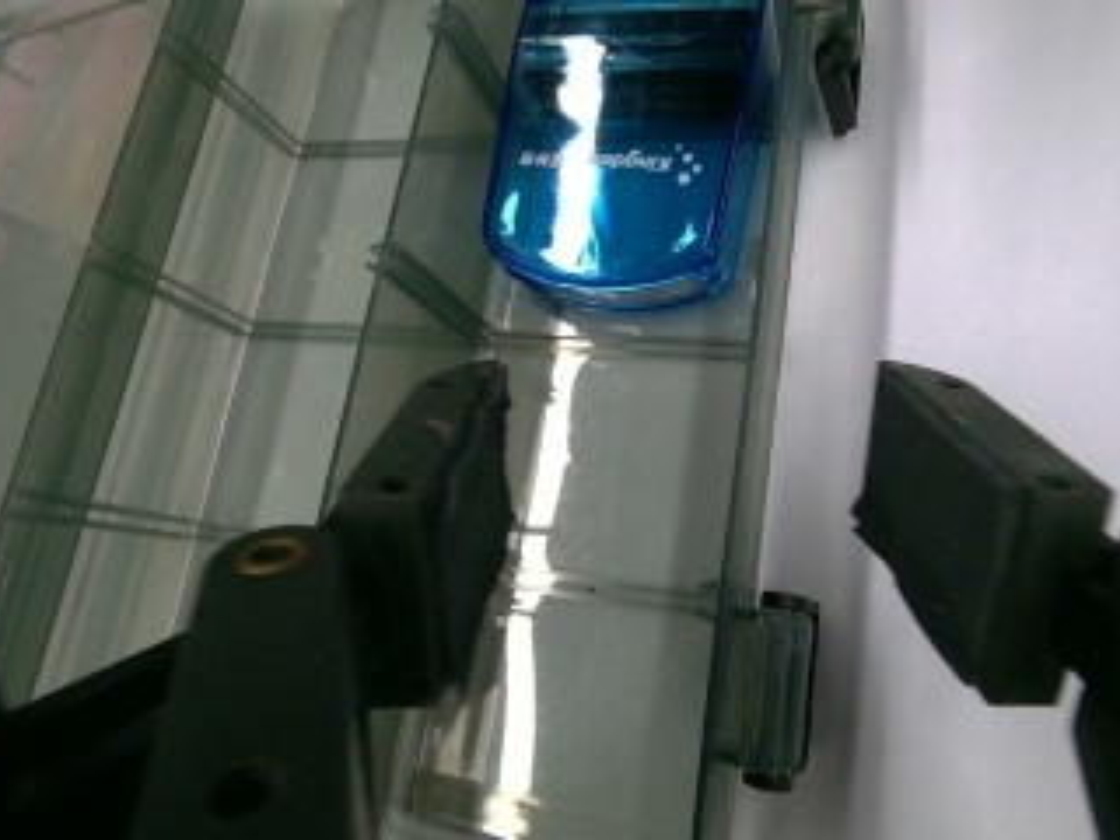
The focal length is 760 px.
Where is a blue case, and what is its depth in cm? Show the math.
Pixel: (628, 138)
Edge pixels: (500, 149), (759, 156)
Apparent size = sqrt((759 - 500)^2 + (156 - 149)^2) = 259 px
True size: about 5.0 cm
Distance = focal length * true size / apparent size = 760 * 5.0 / 259 = 14.7 cm
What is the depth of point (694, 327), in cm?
15.2
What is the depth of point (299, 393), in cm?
17.3
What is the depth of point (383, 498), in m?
0.07
